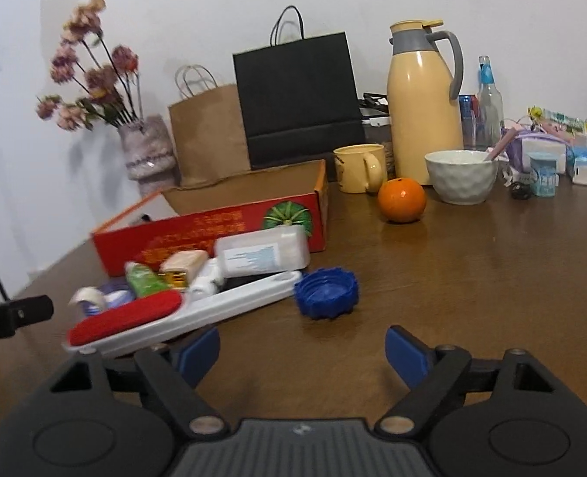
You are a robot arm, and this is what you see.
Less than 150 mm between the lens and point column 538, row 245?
no
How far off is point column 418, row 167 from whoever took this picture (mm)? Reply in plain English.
I'd estimate 547 mm.
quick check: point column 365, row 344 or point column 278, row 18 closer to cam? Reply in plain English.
I'd say point column 365, row 344.
